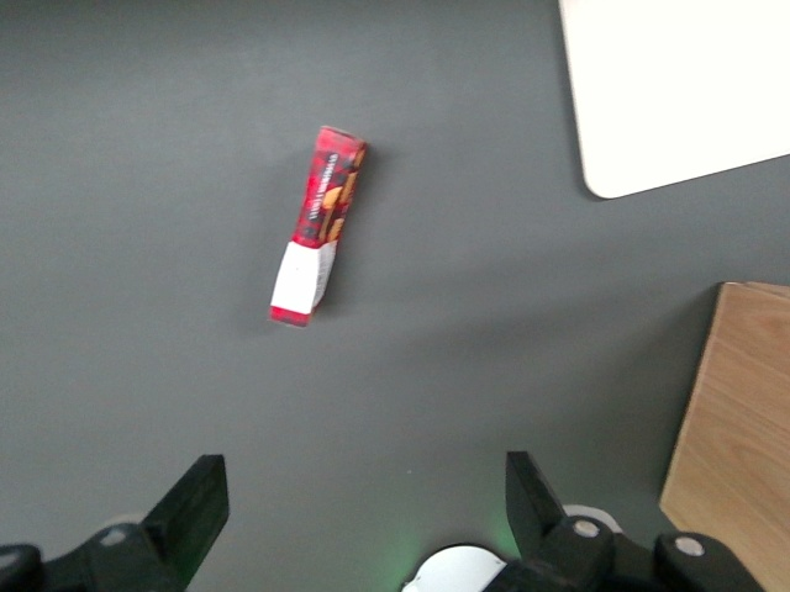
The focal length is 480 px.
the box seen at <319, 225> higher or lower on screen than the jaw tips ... higher
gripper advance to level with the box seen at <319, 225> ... 15 inches
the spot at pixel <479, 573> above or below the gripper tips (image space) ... below
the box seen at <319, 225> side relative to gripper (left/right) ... left
